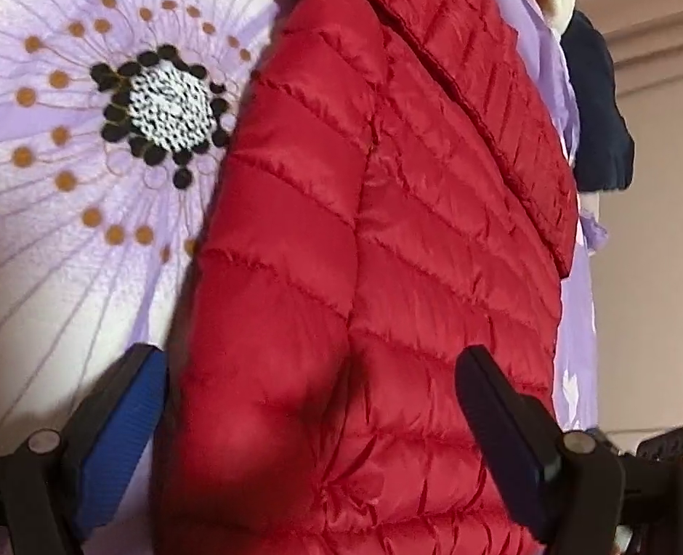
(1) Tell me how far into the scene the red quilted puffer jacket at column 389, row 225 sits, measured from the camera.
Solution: 21.0 cm
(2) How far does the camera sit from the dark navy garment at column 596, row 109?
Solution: 65.2 cm
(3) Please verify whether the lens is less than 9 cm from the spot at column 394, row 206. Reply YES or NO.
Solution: NO
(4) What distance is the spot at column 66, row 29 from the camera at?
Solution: 11.7 cm
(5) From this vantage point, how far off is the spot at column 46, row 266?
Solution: 10.5 cm
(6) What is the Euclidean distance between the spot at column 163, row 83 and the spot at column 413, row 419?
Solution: 16.9 cm
